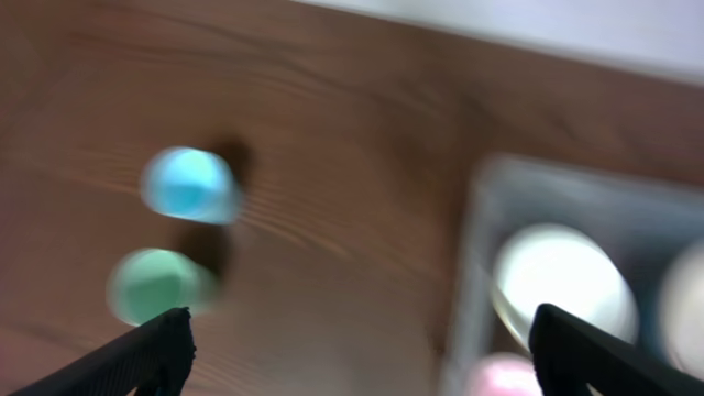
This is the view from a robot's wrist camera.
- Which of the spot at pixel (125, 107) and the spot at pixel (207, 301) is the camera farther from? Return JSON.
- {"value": "spot at pixel (125, 107)"}
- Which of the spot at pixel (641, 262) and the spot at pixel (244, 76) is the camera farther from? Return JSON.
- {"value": "spot at pixel (244, 76)"}
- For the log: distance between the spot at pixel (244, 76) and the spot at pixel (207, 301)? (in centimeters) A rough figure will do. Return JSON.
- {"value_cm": 31}
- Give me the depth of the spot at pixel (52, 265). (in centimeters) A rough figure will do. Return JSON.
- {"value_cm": 45}
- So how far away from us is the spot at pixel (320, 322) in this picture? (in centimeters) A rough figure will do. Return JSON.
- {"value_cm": 41}
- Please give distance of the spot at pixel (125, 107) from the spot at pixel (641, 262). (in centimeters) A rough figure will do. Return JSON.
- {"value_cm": 68}
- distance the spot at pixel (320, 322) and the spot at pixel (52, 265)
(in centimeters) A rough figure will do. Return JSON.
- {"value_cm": 35}
